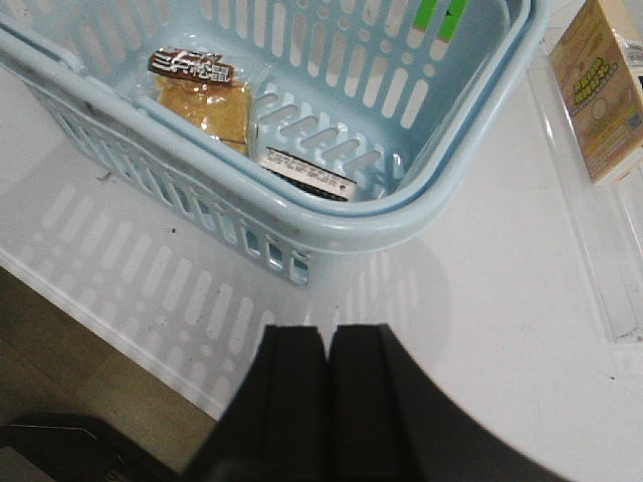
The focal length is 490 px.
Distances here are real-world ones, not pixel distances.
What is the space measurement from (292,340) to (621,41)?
0.442 meters

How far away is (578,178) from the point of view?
18.12 inches

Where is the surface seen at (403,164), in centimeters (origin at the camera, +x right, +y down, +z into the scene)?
(7.6, -5.8, 44.0)

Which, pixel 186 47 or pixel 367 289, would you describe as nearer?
pixel 367 289

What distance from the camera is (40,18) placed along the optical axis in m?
0.336

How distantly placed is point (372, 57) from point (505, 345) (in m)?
0.248

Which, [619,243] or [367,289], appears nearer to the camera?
[367,289]

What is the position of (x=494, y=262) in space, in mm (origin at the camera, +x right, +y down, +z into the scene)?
(147, 28, 415)

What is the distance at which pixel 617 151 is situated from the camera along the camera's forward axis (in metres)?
0.416

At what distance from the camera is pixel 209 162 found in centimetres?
21.2

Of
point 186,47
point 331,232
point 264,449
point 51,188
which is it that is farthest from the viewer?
point 186,47

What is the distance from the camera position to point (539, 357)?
383 millimetres

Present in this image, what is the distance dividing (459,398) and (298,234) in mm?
227

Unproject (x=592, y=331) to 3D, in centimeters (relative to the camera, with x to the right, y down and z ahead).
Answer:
(21.8, 8.2, 39.7)

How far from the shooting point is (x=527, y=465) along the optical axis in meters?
0.066

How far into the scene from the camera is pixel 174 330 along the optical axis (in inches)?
14.34

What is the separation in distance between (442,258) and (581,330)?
12.1 cm

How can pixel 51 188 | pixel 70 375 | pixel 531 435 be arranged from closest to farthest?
pixel 531 435
pixel 51 188
pixel 70 375

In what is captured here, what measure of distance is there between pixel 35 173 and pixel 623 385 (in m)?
0.492

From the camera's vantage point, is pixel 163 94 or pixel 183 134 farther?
pixel 163 94

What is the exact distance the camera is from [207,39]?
47.5cm

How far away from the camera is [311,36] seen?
0.410 meters

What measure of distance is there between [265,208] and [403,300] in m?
0.217
